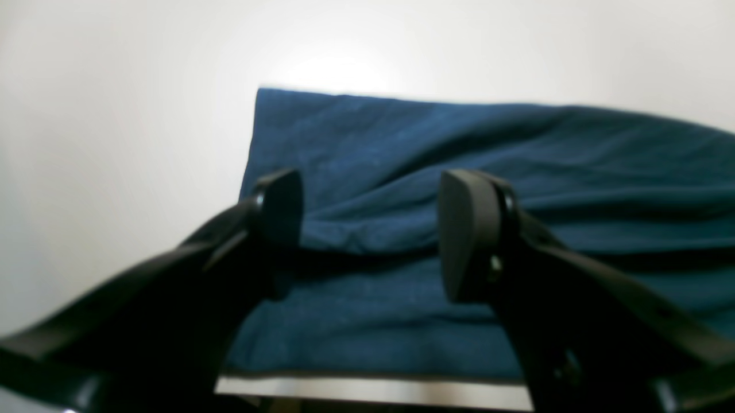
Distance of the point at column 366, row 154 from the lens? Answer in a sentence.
Its depth is about 8.7 inches.
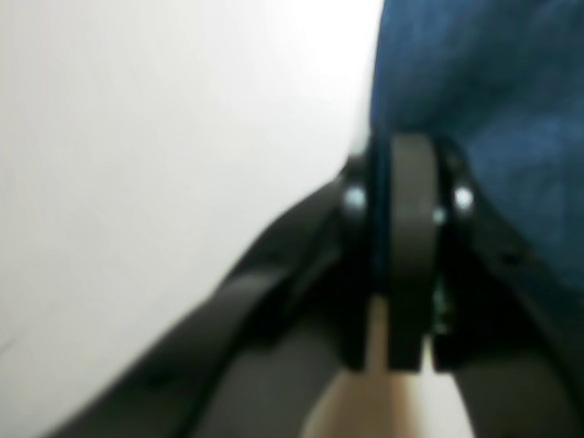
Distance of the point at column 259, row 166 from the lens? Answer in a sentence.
Its depth is about 6.1 inches.
